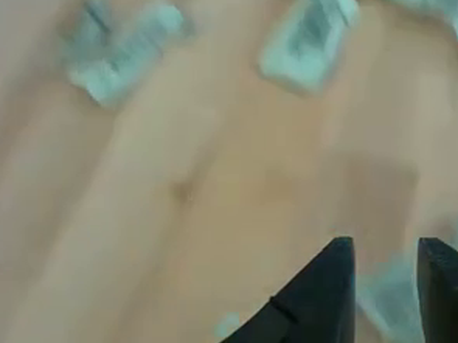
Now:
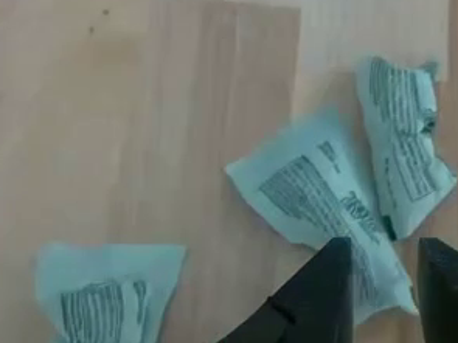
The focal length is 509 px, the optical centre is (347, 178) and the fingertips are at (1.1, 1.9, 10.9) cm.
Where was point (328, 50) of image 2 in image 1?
[435, 202]
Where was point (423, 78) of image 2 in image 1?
out of view
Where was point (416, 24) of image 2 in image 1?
out of view
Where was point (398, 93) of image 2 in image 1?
out of view
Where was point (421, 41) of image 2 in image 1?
out of view
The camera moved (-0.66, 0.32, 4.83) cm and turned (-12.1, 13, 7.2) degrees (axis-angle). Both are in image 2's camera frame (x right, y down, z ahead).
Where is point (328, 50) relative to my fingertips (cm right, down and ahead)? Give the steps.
Same point in image 1: (435, 202)
Lens distortion: small
Without the rotation = (435, 202) rotated by (12.1, -13, -7.2) degrees = (314, 90)
Parallax in y = 90 - 50 = 40 px
Pixels from centre = 90 - 178 = -88 px
Depth = (focal length · move down - pixels from centre · move ahead) / parallax = (509 · 0.32 - (-88) · 4.83) / 40 = (162.88 - (-425.04)) / 40 = 587.92 / 40 = 14.7 cm
Right of the camera = (x - centre x) · depth / focal length = (328 - 347) · 14.7 / 509 = -0.5 cm
Down from the camera = (y - centre y) · depth / focal length = (50 - 178) · 14.7 / 509 = -3.7 cm
Offset = (right, down, depth) - fingertips = (-0.5, -3.7, 14.7) - (1.1, 1.9, 10.9) = (-1.6, -5.6, 3.8) cm
Between the fingers? no
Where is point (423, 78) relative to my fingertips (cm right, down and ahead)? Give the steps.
Same point in image 1: out of view, so can't triangulate
Depth by eye ≈ 12.9 cm
Right of the camera = (x - centre x) · depth / focal length = (423 - 347) · 12.9 / 509 = 1.9 cm
Down from the camera = (y - centre y) · depth / focal length = (78 - 178) · 12.9 / 509 = -2.5 cm
Offset = (right, down, depth) - fingertips = (1.9, -2.5, 12.9) - (1.1, 1.9, 10.9) = (0.8, -4.4, 2.0) cm
Between the fingers? no
